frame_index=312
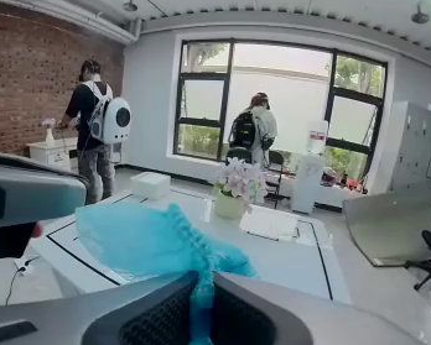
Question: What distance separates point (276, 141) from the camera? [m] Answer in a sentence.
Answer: The distance between the camera and point (276, 141) comes out to 3.17 meters.

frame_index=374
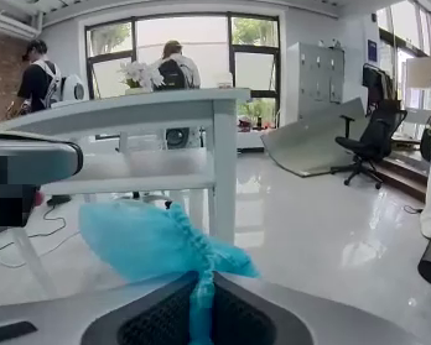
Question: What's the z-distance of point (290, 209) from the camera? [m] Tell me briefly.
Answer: From the lens, point (290, 209) is about 1.47 meters away.

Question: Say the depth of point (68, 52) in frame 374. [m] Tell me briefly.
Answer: Point (68, 52) in frame 374 is at a depth of 2.47 meters.

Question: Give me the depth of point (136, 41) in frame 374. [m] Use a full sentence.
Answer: As far as I can tell, point (136, 41) in frame 374 is 2.84 meters from the camera.

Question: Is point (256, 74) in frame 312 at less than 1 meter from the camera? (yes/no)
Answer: no

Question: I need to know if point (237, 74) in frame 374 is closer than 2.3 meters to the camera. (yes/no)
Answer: no

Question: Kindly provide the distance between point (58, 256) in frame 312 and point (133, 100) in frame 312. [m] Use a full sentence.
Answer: The segment joining point (58, 256) in frame 312 and point (133, 100) in frame 312 has a length of 3.69 meters.

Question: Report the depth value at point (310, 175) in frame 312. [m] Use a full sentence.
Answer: From where the picture was taken, point (310, 175) in frame 312 is about 2.47 meters away.

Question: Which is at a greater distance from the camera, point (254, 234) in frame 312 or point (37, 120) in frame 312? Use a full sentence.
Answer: Between point (37, 120) in frame 312 and point (254, 234) in frame 312, the one that lies farther from the camera is point (37, 120) in frame 312.

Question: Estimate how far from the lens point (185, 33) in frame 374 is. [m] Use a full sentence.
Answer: Point (185, 33) in frame 374 lies at roughly 2.94 meters from the camera.

